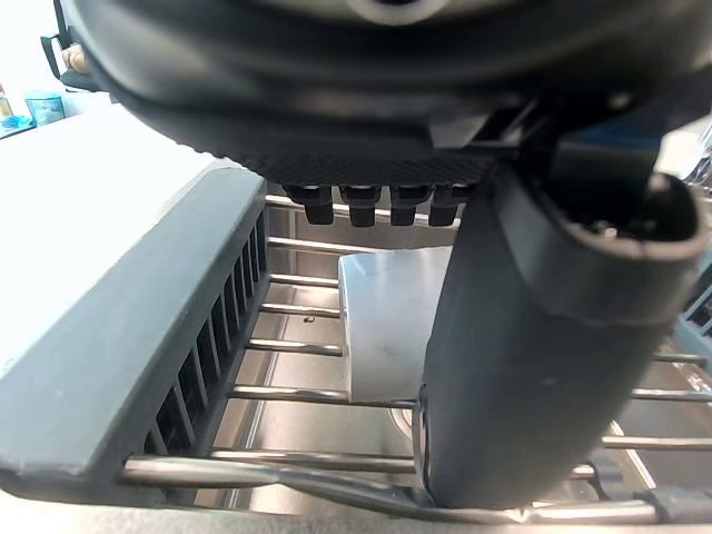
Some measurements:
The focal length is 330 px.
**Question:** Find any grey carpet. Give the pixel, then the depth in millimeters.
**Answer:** not found

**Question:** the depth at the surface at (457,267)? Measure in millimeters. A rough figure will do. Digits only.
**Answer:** 64

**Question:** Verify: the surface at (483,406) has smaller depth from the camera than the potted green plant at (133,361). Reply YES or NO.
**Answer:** not visible

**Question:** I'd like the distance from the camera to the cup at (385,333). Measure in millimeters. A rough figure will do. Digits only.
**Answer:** 123

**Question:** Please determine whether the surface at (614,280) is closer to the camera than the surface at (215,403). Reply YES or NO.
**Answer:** YES

